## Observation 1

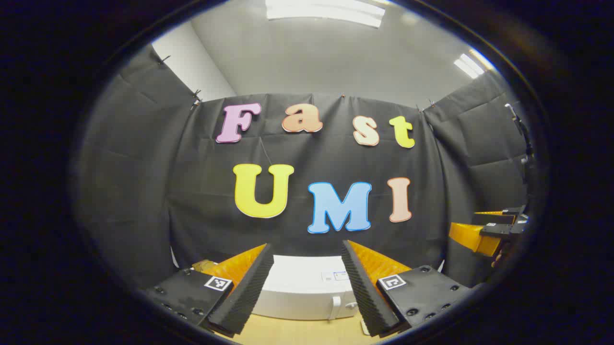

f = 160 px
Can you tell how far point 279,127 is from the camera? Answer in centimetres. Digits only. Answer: 94.0
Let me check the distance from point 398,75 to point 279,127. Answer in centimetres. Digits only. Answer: 226.0
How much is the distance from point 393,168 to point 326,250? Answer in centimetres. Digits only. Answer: 71.0
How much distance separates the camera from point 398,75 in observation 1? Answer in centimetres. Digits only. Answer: 159.5
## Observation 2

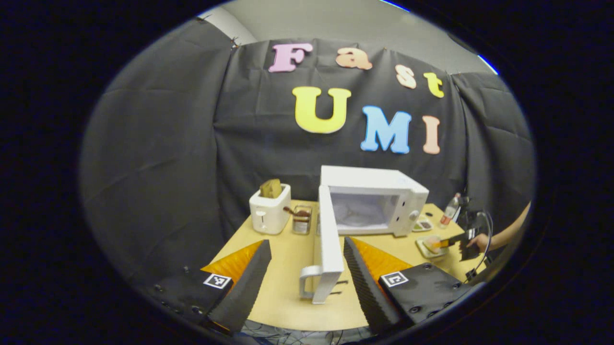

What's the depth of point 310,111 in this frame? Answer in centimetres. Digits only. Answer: 80.6
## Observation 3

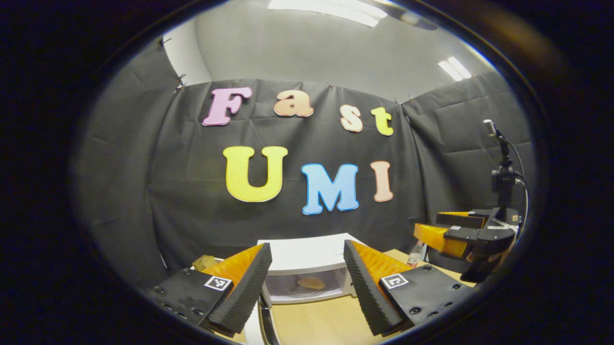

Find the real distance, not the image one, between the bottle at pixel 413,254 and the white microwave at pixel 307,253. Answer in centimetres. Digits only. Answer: 52.0
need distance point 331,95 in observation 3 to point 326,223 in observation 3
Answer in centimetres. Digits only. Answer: 105.3
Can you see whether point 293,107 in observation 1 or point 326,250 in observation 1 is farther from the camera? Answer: point 293,107 in observation 1
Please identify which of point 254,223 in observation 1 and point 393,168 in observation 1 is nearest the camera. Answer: point 254,223 in observation 1
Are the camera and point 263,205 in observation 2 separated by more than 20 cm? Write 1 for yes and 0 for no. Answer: 1
